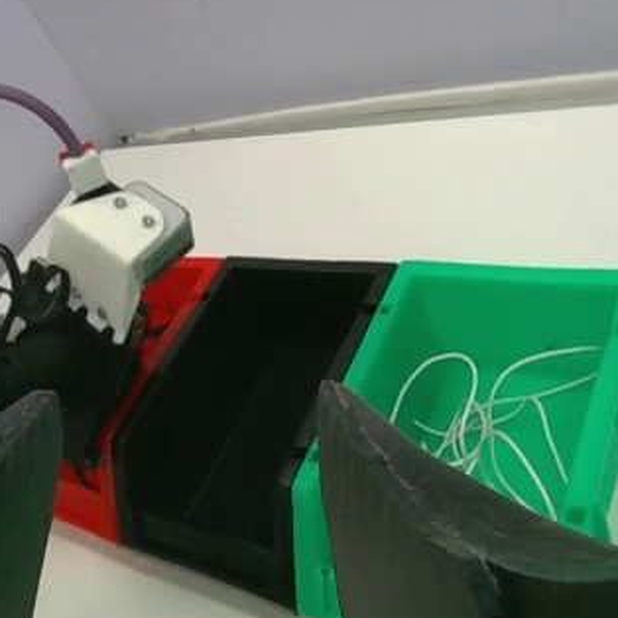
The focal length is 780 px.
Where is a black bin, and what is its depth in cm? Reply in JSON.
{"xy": [213, 443], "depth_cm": 47.3}
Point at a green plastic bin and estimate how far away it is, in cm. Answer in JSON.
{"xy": [496, 315], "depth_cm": 38.5}
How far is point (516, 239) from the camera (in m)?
0.49
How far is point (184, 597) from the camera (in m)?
0.42
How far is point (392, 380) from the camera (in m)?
0.39
